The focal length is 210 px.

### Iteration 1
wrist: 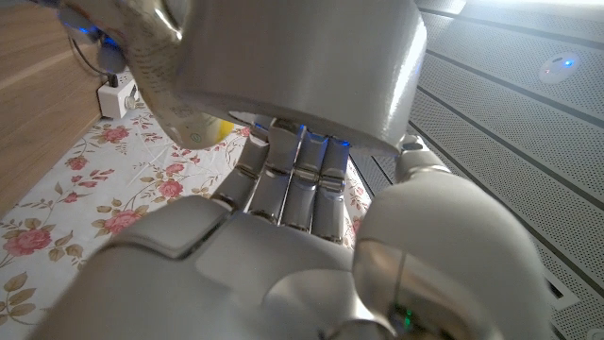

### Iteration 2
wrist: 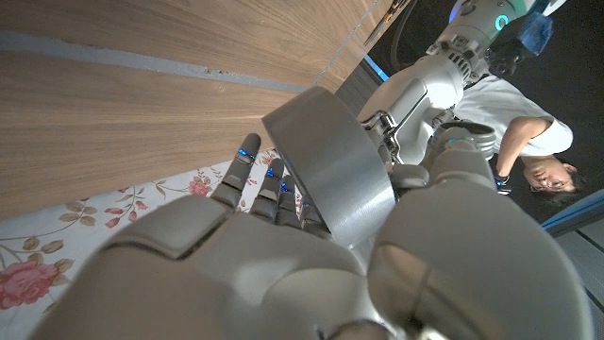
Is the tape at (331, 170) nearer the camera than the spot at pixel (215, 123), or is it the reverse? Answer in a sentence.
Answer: The tape at (331, 170) is closer.
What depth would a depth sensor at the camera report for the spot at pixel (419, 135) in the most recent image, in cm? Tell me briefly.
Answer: Looks like 22.3 centimetres.
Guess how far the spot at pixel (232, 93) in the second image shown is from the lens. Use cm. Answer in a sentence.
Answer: The camera is 42.5 centimetres from the spot at pixel (232, 93) in the second image shown.
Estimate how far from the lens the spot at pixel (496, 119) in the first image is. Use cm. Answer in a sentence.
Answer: It's about 100.7 centimetres away.
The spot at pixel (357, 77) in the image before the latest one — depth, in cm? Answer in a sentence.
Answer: It's about 7.6 centimetres away.
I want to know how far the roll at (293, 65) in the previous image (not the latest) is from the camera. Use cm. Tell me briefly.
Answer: Around 7.1 centimetres.
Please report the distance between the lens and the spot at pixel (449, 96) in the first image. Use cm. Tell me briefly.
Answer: 126.4 centimetres, roughly.
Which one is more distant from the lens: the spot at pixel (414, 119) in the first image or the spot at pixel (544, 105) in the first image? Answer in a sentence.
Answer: That's the spot at pixel (414, 119) in the first image.
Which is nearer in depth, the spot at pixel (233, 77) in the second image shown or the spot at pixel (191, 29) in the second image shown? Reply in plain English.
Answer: Going with the spot at pixel (191, 29) in the second image shown.
